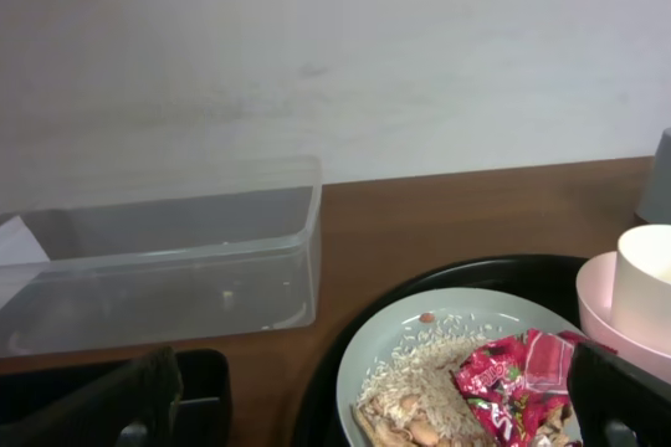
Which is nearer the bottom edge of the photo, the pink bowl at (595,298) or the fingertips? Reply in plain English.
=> The fingertips are nearer the bottom of the photo than the pink bowl at (595,298).
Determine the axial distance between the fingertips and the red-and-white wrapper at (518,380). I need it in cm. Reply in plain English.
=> Projected onto the approach axis, the distance from the fingertips to the red-and-white wrapper at (518,380) comes to 11cm.
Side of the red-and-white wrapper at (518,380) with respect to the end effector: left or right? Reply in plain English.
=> In the photo, the red-and-white wrapper at (518,380) is found to the right of the gripper.
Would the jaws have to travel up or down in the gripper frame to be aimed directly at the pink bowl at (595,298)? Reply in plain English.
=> In gripper coordinates, the vertical direction toward the pink bowl at (595,298) is down.
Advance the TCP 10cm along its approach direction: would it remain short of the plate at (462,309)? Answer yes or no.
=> Yes
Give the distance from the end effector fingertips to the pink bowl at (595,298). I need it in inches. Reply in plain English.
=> The separation between the fingertips and the pink bowl at (595,298) measures 11in.
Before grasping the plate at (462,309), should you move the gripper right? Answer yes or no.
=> Yes
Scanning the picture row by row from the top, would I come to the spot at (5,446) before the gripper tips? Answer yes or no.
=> No.
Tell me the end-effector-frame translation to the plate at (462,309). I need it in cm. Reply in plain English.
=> In the end effector's own frame, reaching the plate at (462,309) takes a move of 7cm right, 15cm down and 21cm forward.
